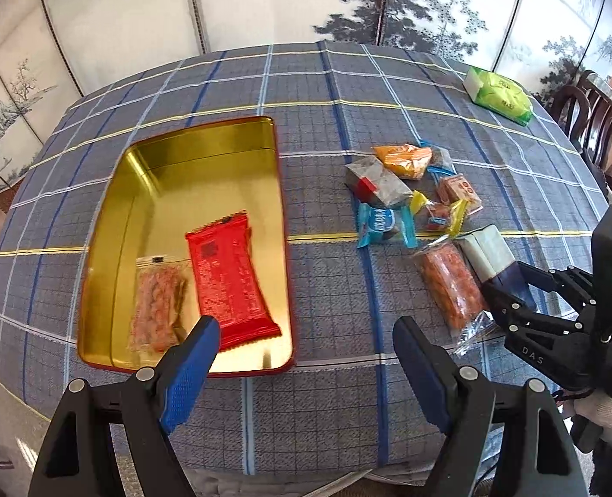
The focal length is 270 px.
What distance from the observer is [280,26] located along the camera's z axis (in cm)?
52.7

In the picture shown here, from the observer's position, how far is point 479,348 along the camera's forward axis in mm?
187

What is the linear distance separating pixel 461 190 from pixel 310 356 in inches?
8.49

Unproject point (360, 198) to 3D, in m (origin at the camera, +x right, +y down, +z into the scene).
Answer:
(0.053, -0.049, 0.253)

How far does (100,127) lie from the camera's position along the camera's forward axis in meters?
0.345

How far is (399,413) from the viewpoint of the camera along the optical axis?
0.547 ft

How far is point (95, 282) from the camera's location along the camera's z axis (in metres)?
0.177

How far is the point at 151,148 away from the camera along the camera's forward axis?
0.817ft

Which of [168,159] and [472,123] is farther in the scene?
[472,123]

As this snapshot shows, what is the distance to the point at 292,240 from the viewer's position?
236 millimetres

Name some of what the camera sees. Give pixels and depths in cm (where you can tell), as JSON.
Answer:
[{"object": "red packet", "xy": [231, 284], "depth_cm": 20.1}, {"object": "gold-lined red toffee tin", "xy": [284, 215]}]

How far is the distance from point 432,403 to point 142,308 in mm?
207

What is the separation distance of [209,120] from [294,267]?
25.1cm

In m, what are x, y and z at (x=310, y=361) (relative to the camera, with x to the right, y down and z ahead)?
(0.003, 0.086, 0.189)

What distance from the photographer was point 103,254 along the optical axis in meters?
0.195

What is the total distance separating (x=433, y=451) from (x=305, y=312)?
6.42 inches

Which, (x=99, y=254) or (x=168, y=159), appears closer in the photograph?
(x=99, y=254)

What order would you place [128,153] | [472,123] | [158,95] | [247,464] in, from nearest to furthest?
[247,464] < [128,153] < [472,123] < [158,95]
